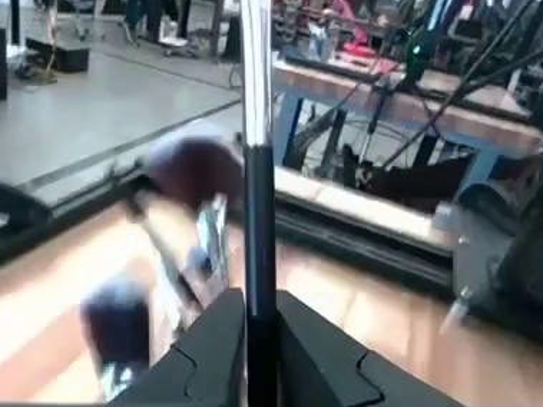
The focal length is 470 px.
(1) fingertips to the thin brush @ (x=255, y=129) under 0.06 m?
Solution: yes
